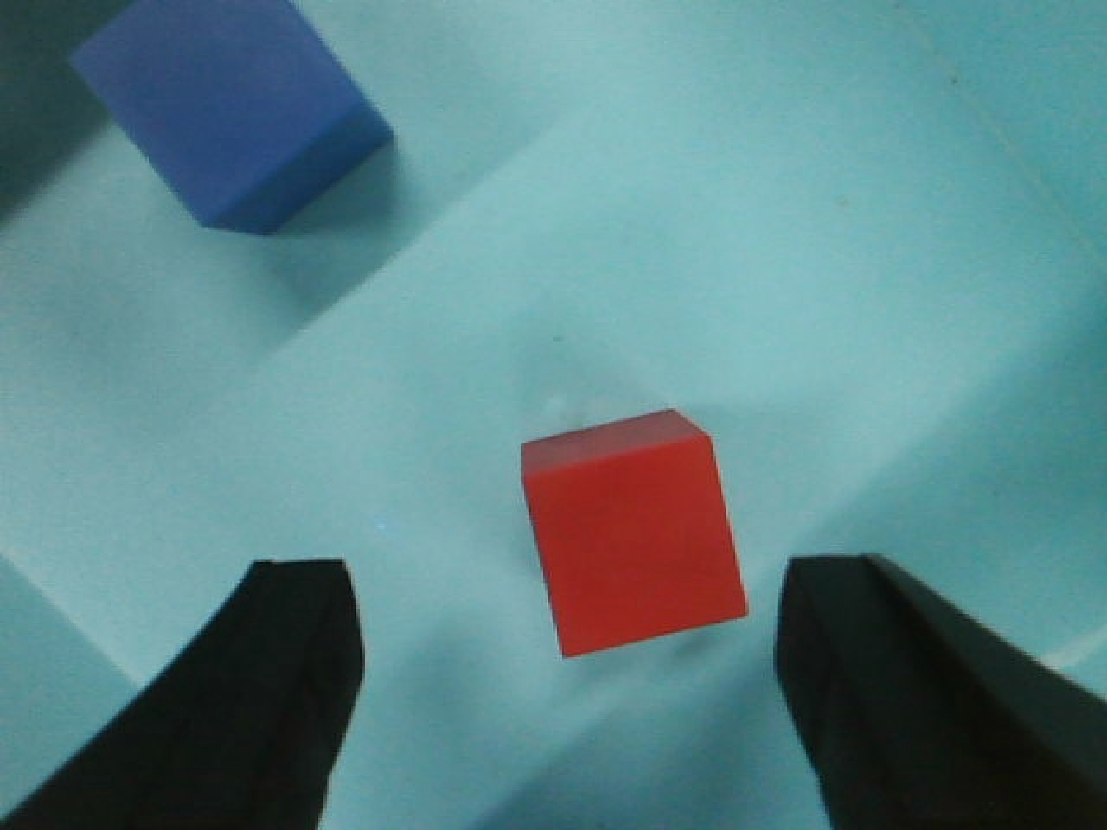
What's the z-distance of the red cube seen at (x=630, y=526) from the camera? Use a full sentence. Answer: The camera sees the red cube seen at (x=630, y=526) at a depth of 0.159 m.
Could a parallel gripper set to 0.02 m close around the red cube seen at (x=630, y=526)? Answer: No
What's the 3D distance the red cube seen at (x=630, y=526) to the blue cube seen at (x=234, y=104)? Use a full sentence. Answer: Between the red cube seen at (x=630, y=526) and the blue cube seen at (x=234, y=104), the distance is 0.102 m.
